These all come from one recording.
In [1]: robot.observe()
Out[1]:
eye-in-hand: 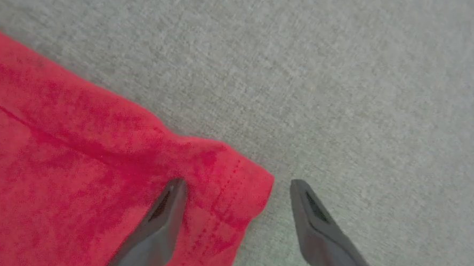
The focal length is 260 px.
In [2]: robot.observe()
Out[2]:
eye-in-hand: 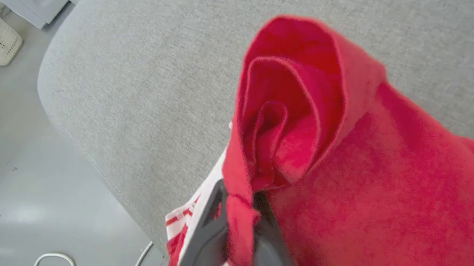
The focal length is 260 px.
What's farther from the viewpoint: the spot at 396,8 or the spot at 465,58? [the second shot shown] the spot at 396,8
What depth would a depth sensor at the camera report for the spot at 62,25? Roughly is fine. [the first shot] around 9 cm
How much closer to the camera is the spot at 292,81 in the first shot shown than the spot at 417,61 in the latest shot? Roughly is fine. 2 cm
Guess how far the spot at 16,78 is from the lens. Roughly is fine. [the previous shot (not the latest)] around 9 cm
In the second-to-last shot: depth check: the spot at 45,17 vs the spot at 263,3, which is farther the spot at 263,3
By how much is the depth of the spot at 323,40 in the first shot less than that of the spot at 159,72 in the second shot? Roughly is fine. 13 cm
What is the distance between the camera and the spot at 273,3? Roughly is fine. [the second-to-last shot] around 12 cm
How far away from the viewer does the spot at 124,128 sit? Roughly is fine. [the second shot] around 25 cm
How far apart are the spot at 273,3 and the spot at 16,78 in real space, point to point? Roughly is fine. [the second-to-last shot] around 10 cm
